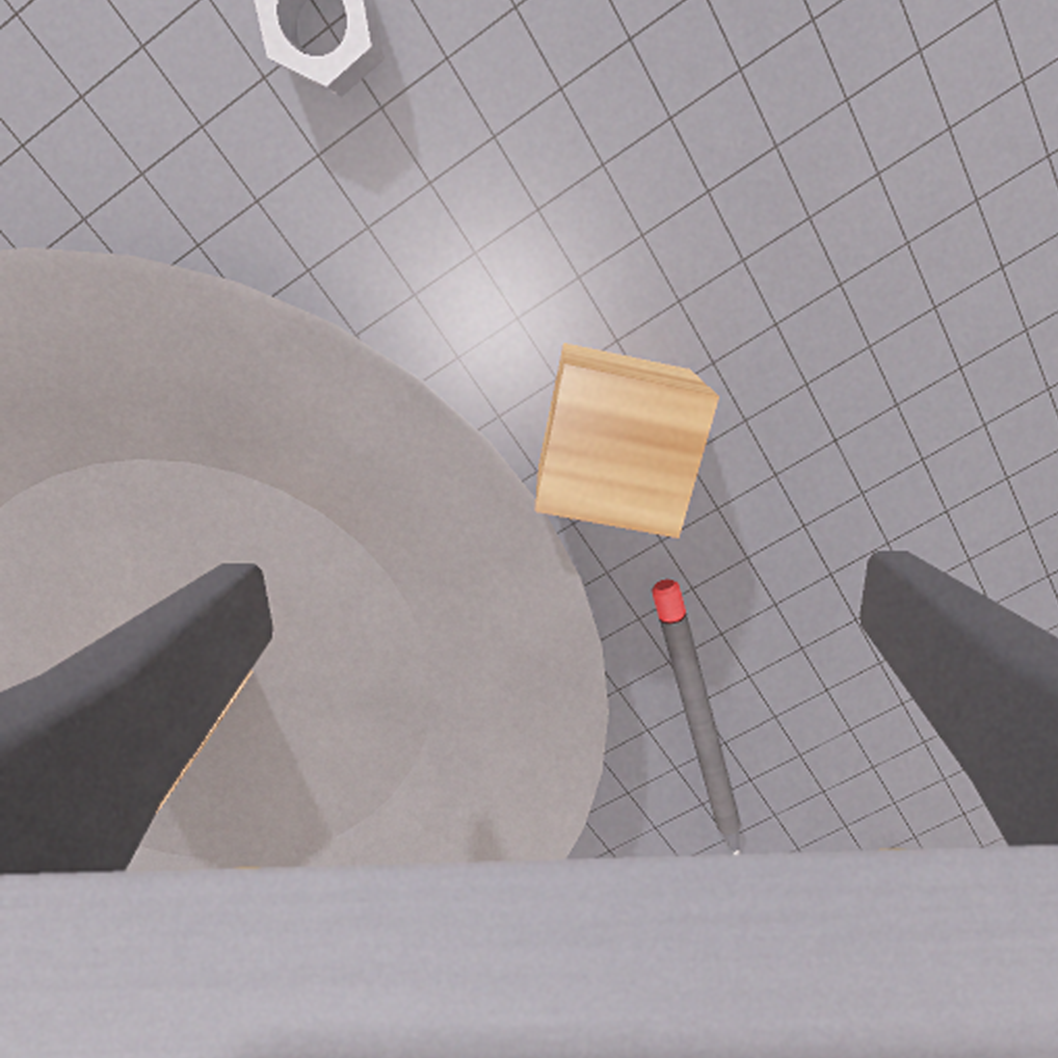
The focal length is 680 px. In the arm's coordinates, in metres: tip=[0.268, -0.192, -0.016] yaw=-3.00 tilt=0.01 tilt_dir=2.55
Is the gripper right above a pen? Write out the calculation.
Pen: at (697, 707)
Going straight down, the gripper lands at: (564, 476)
Offset right in the picture ≈ 0.034 m
Offset up in the picture ≈ -0.064 m
Picture right, in the arm's axes = (cos(yaw), sin(yaw)) = (cos(-3.00), sin(-3.00)) = (-0.990, -0.141)
Picture up, in the arm's axes = (-sin(yaw), cos(yaw)) = (0.141, -0.990)
Move = offset right · picture right + offset up · picture up = 0.034 · (-0.990, -0.141) + (-0.064) · (0.141, -0.990) = (-0.043, 0.059) m
Goal = tip + move = (0.268, -0.192) + (-0.043, 0.059) = (0.225, -0.133) m
Distance to move = √((-0.043)² + 0.059²) = 0.073 m
Lined up (within 0.02 m)? 0.073 ≥ 0.02, so no
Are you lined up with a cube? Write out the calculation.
Cube: at (622, 441)
Going straight down, the gripper lands at: (564, 476)
Offset right in the picture ≈ 0.011 m
Offset up in the picture ≈ 0.017 m
Picture right, in the arm's axes = (cos(yaw), sin(yaw)) = (cos(-3.00), sin(-3.00)) = (-0.990, -0.141)
Picture up, in the arm's axes = (-sin(yaw), cos(yaw)) = (0.141, -0.990)
Move = offset right · picture right + offset up · picture up = 0.011 · (-0.990, -0.141) + 0.017 · (0.141, -0.990) = (-0.008, -0.018) m
Goal = tip + move = (0.268, -0.192) + (-0.008, -0.018) = (0.260, -0.210) m
Distance to move = √((-0.008)² + (-0.018)²) = 0.01970 m
Lined up (within 0.02 m)? 0.01970 < 0.02, so yes
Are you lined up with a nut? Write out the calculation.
Nut: at (287, 3)
Going straight down, the gripper lands at: (564, 476)
Offset right in the picture ≈ -0.049 m
Offset up in the picture ≈ 0.095 m
Picture right, in the arm's axes = (cos(yaw), sin(yaw)) = (cos(-3.00), sin(-3.00)) = (-0.990, -0.141)
Picture up, in the arm's axes = (-sin(yaw), cos(yaw)) = (0.141, -0.990)
Move = offset right · picture right + offset up · picture up = -0.049 · (-0.990, -0.141) + 0.095 · (0.141, -0.990) = (0.062, -0.087) m
Goal = tip + move = (0.268, -0.192) + (0.062, -0.087) = (0.330, -0.279) m
Distance to move = √(0.062² + (-0.087)²) = 0.107 m
Lined up (within 0.02 m)? 0.107 ≥ 0.02, so no
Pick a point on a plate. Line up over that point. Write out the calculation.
Plate: at (356, 539)
Going straight down, the gripper lands at: (564, 476)
Offset right in the picture ≈ -0.050 m
Offset up in the picture ≈ -0.014 m
Picture right, in the arm's axes = (cos(yaw), sin(yaw)) = (cos(-3.00), sin(-3.00)) = (-0.990, -0.141)
Picture up, in the arm's axes = (-sin(yaw), cos(yaw)) = (0.141, -0.990)
Move = offset right · picture right + offset up · picture up = -0.050 · (-0.990, -0.141) + (-0.014) · (0.141, -0.990) = (0.048, 0.021) m
Goal = tip + move = (0.268, -0.192) + (0.048, 0.021) = (0.316, -0.171) m
Distance to move = √(0.048² + 0.021²) = 0.052 m
Already lined up (within 0.02 m)? 0.052 ≥ 0.02, so no
